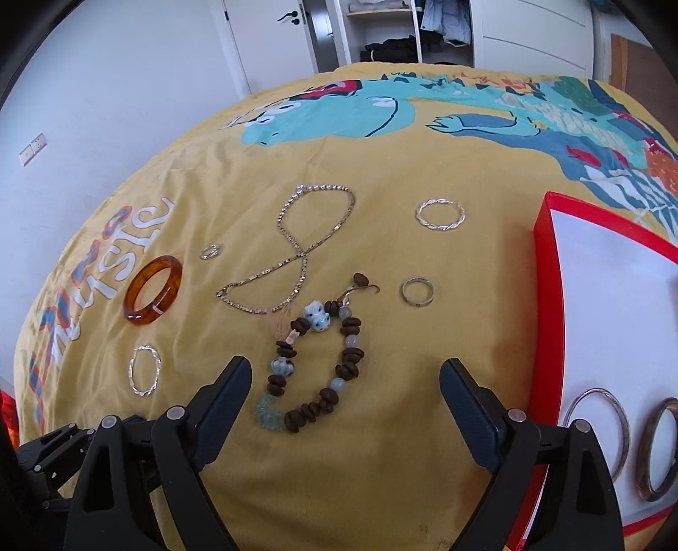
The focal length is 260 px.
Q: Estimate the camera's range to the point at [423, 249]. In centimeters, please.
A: 16.8 centimeters.
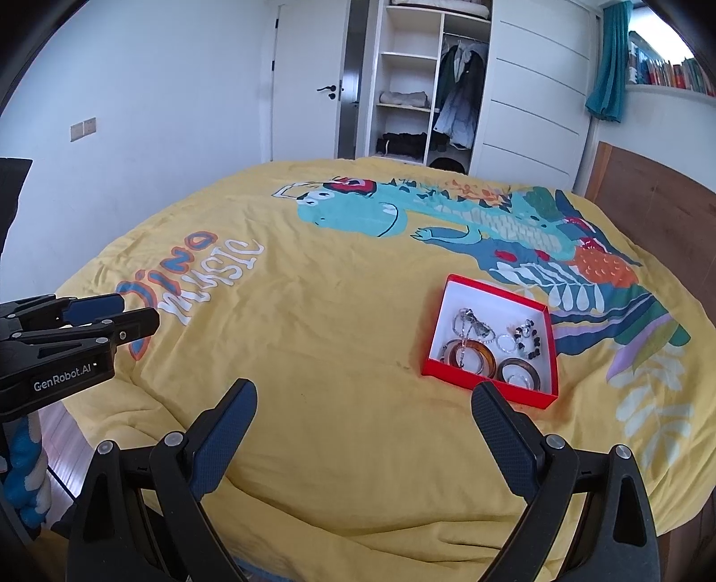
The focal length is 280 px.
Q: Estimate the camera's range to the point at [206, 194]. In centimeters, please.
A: 87.7 centimeters.
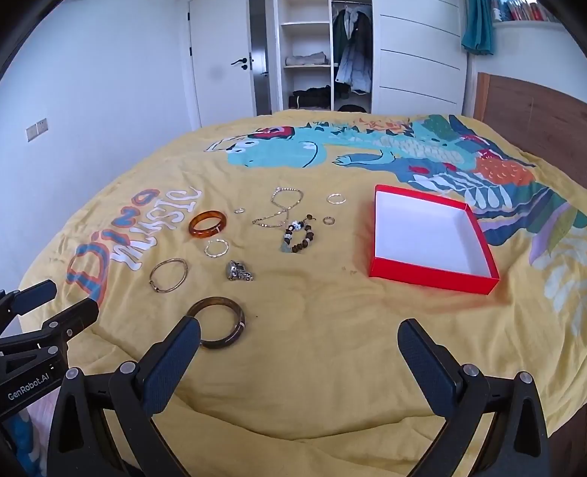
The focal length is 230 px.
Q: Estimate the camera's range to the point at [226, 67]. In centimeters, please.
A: 161.2 centimeters.
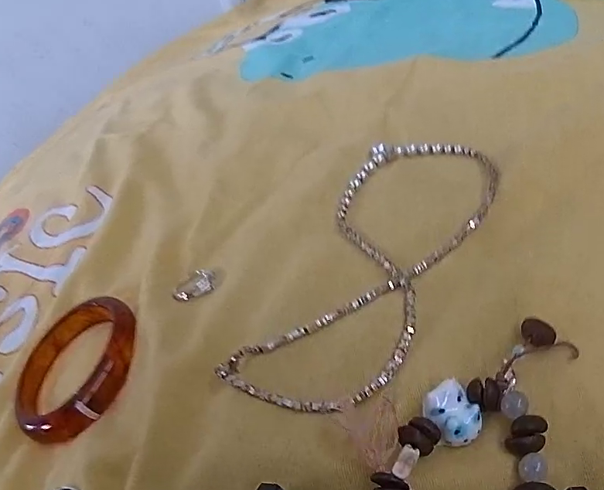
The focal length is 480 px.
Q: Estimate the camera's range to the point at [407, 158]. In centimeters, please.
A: 21.4 centimeters.
